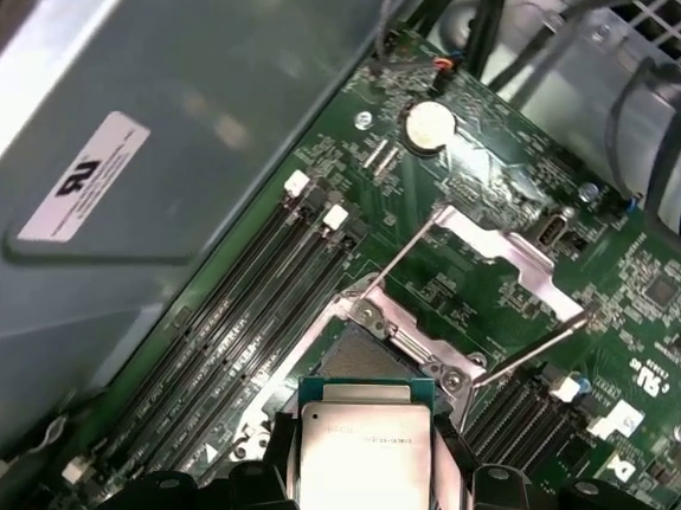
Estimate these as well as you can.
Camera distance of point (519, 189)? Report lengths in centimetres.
20.3 cm

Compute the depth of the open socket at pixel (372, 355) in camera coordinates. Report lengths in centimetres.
19.8 cm

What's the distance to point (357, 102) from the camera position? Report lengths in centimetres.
20.4 cm

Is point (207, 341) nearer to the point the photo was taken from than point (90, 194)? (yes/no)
no

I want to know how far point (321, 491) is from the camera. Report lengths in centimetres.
14.5 cm

